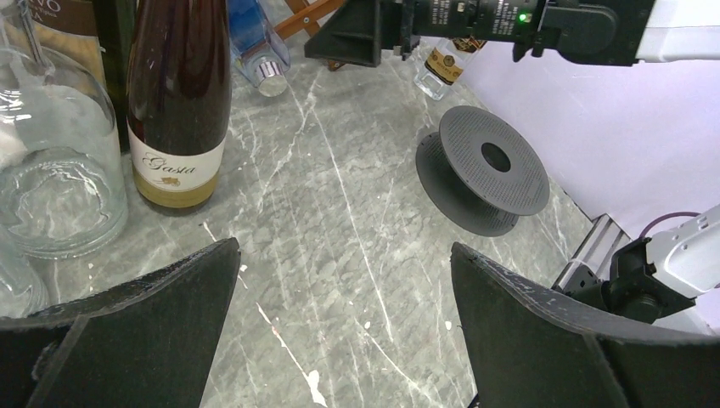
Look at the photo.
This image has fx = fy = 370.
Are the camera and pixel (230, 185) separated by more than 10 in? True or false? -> true
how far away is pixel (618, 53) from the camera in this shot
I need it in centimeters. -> 28.9
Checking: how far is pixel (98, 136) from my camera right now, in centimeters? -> 25.3
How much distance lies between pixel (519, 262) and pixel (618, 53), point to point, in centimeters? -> 32.8
